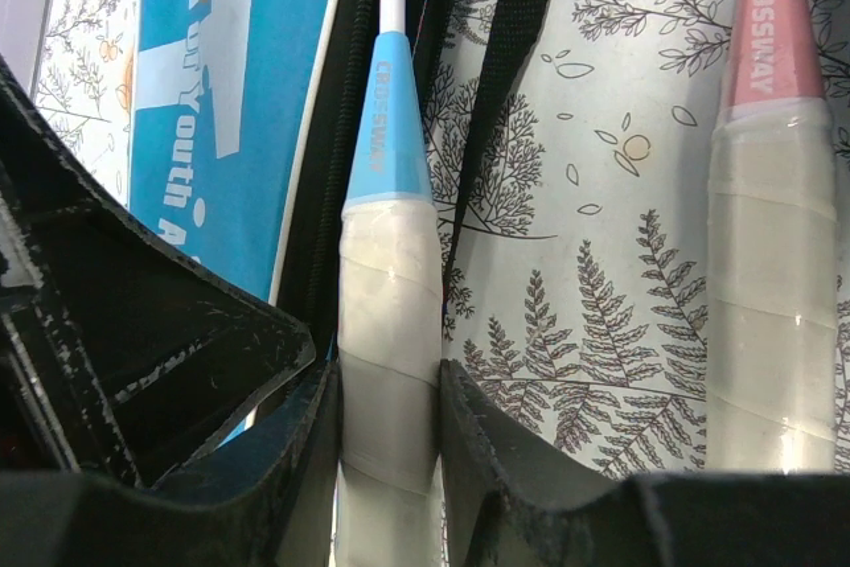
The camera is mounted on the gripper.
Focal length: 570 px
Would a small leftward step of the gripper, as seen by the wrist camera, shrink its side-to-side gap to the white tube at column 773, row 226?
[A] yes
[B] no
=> [B]
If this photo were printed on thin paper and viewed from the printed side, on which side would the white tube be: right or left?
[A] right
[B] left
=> [A]
